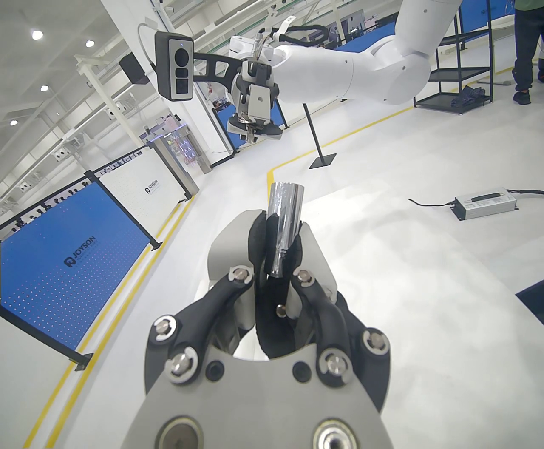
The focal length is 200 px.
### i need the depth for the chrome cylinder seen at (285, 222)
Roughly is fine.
10 centimetres, roughly.

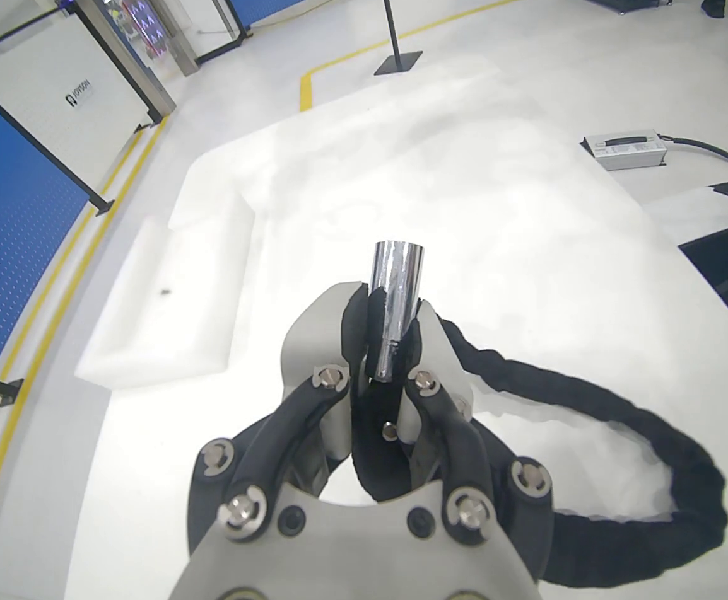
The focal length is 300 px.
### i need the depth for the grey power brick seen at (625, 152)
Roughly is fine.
104 centimetres, roughly.

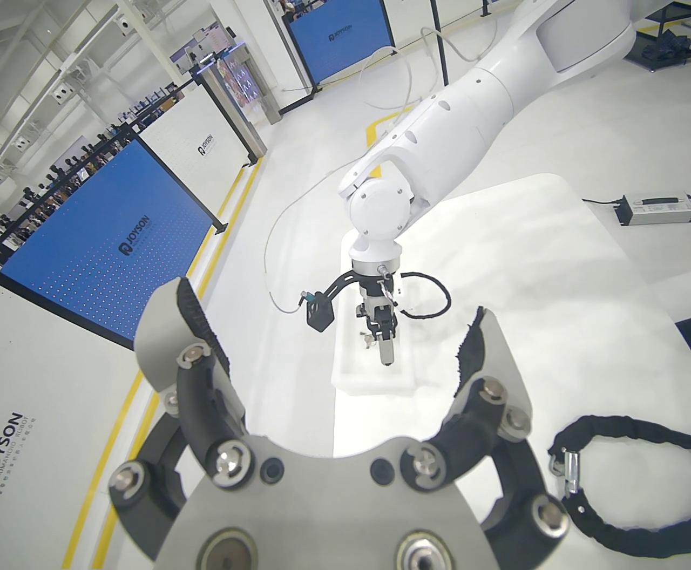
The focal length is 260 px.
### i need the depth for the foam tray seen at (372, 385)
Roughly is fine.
48 centimetres, roughly.

